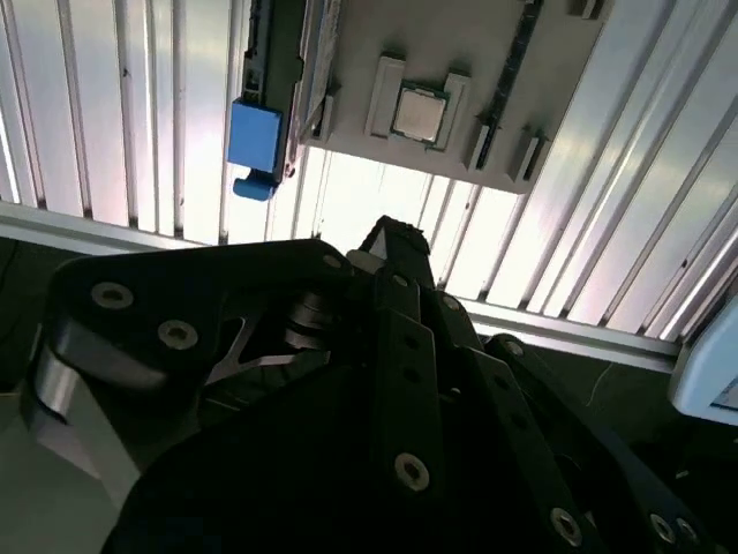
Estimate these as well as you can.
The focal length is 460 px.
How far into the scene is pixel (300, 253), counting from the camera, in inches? 4.3
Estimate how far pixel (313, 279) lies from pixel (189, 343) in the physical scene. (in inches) 1.4
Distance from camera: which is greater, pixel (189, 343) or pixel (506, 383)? pixel (506, 383)
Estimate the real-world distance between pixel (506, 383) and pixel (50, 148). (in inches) 16.4
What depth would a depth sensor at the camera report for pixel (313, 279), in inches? 4.1
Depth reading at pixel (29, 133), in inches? 14.4
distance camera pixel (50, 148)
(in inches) 14.5
